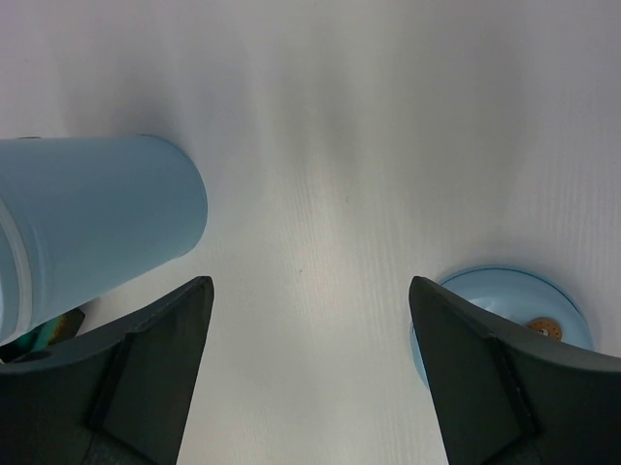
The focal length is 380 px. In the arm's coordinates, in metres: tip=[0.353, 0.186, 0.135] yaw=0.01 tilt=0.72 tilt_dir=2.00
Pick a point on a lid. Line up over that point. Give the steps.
Lid: pixel (514, 301)
Where the gripper would land: (372, 226)
Error right in the picture ≈ 0.090 m
Error up in the picture ≈ -0.038 m
Picture right, in the arm's axes = (cos(yaw), sin(yaw)) = (cos(0.01), sin(0.01)) = (1.000, 0.010)
Picture up, in the arm's axes = (-sin(yaw), cos(yaw)) = (-0.010, 1.000)
Move = error right × picture right + error up × picture up = 0.090 × (1.000, 0.010) + (-0.038) × (-0.010, 1.000) = (0.090, -0.037) m
Goal = tip + move = (0.353, 0.186) + (0.090, -0.037) = (0.443, 0.149) m
Distance to move = √(0.090² + (-0.037)²) = 0.097 m
Lined up before moving (within 0.02 m)? 0.097 ≥ 0.02, so no
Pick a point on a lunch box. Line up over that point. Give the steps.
Lunch box: pixel (88, 223)
Where the gripper would land: (372, 226)
Error right in the picture ≈ -0.130 m
Error up in the picture ≈ 0.016 m
Picture right, in the arm's axes = (cos(yaw), sin(yaw)) = (cos(0.01), sin(0.01)) = (1.000, 0.010)
Picture up, in the arm's axes = (-sin(yaw), cos(yaw)) = (-0.010, 1.000)
Move = error right × picture right + error up × picture up = -0.130 × (1.000, 0.010) + 0.016 × (-0.010, 1.000) = (-0.130, 0.015) m
Goal = tip + move = (0.353, 0.186) + (-0.130, 0.015) = (0.223, 0.201) m
Distance to move = √((-0.130)² + 0.015²) = 0.131 m
Lined up before moving (within 0.02 m)? 0.131 ≥ 0.02, so no
